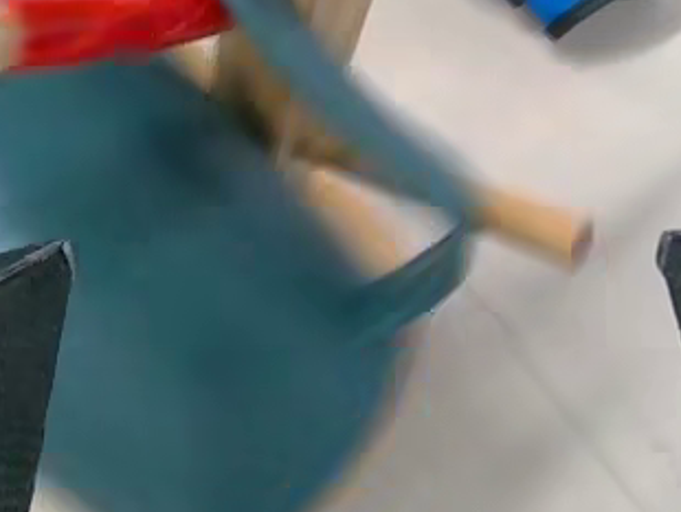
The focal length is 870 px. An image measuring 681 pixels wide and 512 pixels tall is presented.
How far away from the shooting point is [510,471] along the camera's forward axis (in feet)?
0.862

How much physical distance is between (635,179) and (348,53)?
204 mm

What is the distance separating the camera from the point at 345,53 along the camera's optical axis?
156mm

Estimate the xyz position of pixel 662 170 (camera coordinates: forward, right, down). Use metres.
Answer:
(0.334, 0.121, -0.033)

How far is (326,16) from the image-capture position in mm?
141

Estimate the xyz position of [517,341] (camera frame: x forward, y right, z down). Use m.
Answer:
(0.283, 0.056, 0.027)

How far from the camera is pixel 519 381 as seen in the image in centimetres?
27.7

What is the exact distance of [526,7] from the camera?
324mm

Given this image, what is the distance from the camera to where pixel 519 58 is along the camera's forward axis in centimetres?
34.4

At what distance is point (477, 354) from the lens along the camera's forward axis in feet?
0.910

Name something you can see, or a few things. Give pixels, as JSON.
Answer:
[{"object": "handle", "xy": [313, 73]}]

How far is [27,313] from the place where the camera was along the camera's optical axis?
8.7 cm
